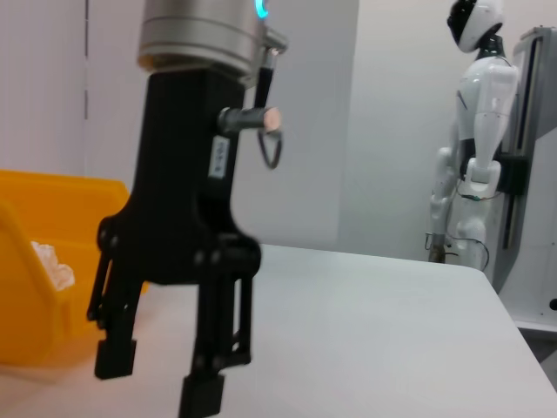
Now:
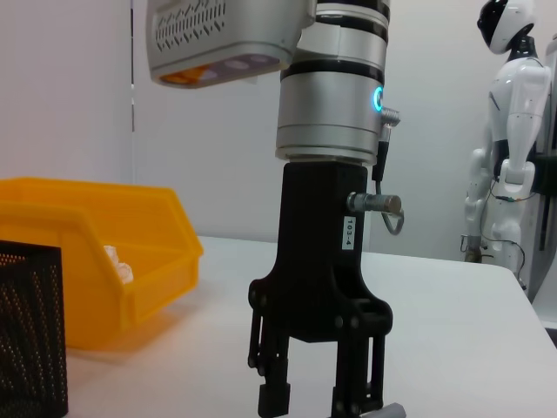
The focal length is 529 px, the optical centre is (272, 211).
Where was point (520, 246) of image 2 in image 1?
[485, 244]
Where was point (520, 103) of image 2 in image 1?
[488, 102]
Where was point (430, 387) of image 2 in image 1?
[405, 406]
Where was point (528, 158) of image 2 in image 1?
[494, 158]
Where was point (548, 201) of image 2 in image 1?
[513, 200]
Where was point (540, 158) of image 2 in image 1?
[505, 158]
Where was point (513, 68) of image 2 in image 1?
[481, 67]
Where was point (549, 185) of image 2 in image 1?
[514, 184]
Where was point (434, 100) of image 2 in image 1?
[402, 97]
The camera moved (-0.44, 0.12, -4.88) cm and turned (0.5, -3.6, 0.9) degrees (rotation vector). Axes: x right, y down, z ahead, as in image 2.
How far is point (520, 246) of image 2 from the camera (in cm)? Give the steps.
Same point in image 1: (485, 244)
Lens distortion: small
Corrected for the turn = (485, 244) rotated by (-0.5, 3.6, -0.9) degrees = (525, 246)
Parallax in x = 525 - 520 = 5 px, too small to triangulate
Depth ~ 178.9 cm
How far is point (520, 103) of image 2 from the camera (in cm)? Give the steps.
Same point in image 1: (488, 102)
Lens distortion: small
Corrected for the turn = (488, 102) rotated by (-0.5, 3.6, -0.9) degrees = (526, 100)
Parallax in x = 526 - 520 = 6 px, too small to triangulate
Depth ~ 174.7 cm
